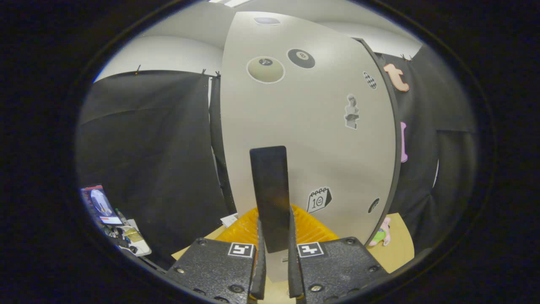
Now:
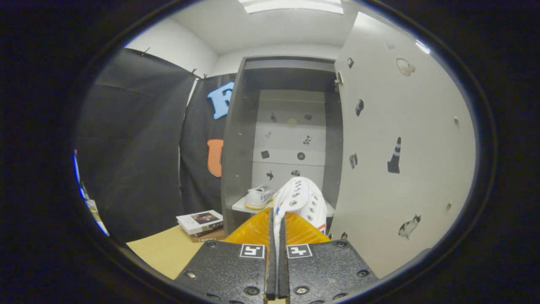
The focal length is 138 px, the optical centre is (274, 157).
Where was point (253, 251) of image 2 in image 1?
on the gripper
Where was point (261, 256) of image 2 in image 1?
on the gripper
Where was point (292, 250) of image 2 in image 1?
on the gripper
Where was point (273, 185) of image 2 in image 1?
hidden
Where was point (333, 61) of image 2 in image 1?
out of view
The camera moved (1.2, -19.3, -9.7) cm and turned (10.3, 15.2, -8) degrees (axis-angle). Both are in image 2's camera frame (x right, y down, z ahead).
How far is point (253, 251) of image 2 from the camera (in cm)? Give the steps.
Match in image 1: it moves with the camera, so can't triangulate
Depth by eye ≈ 6.6 cm
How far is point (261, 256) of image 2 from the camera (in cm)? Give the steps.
Match in image 1: it moves with the camera, so can't triangulate
Depth by eye ≈ 6.1 cm
